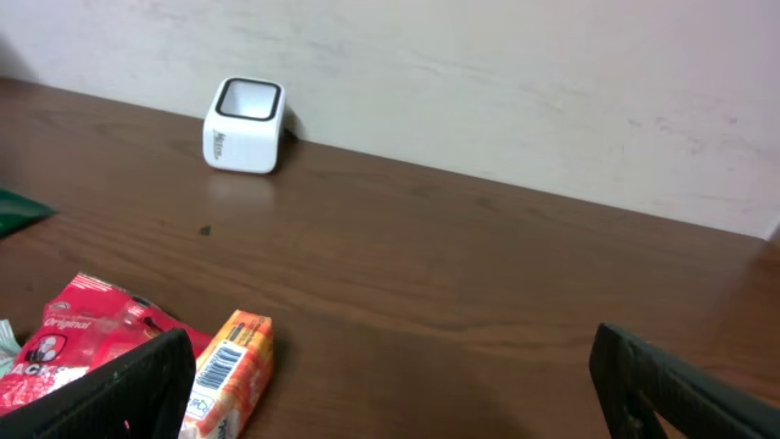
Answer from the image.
The side-to-side move that centers the gripper on the package at (101, 321) is 17.0 centimetres to the left.
The forward offset of the green pack at (22, 211) from the gripper's fingertips along the tool axis is 25.8 centimetres.
Compared with the jaws, the small orange-edged packet is off to the left.
The along-axis distance from the fingertips to the small orange-edged packet works out to 9.1 centimetres.
The left-right offset of the green pack at (22, 211) with respect to the end effector is 33.9 centimetres to the left.
